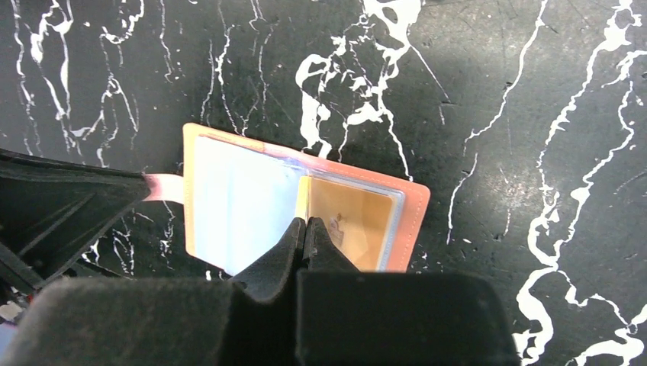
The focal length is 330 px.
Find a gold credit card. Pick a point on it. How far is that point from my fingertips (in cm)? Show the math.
Where the fingertips would meet: at (306, 225), depth ~ 14.9 cm
Gold credit card: at (353, 210), depth ~ 19.1 cm
Forward = object depth - fingertip depth = 19.1 - 14.9 = 4.2 cm
Right of the fingertips ~ 2.5 cm
Down from the fingertips ~ -0.4 cm
Total distance = sqrt(forward**2 + right**2 + down**2) = sqrt(4.2**2 + 2.5**2 + (-0.4)**2) = 4.9 cm
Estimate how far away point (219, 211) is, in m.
0.229
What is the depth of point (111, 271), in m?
0.302
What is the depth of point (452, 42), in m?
0.155
